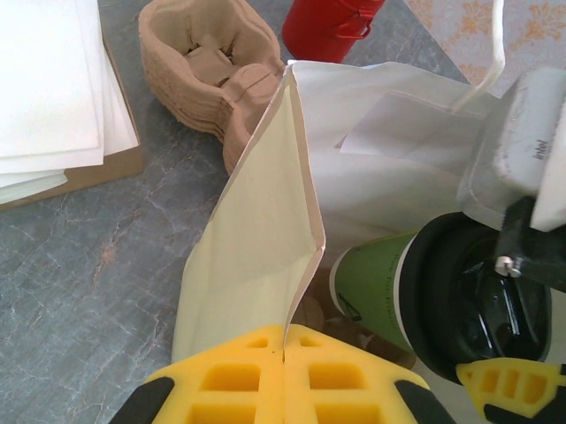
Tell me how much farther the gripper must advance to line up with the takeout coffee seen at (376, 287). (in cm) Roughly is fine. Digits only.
9

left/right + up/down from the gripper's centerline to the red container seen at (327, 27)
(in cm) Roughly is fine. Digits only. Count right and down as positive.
(5, -9)

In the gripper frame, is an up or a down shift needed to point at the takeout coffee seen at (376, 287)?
down

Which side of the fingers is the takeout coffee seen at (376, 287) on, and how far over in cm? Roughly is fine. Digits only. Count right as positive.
5

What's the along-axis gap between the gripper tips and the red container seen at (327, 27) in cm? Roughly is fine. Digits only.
37

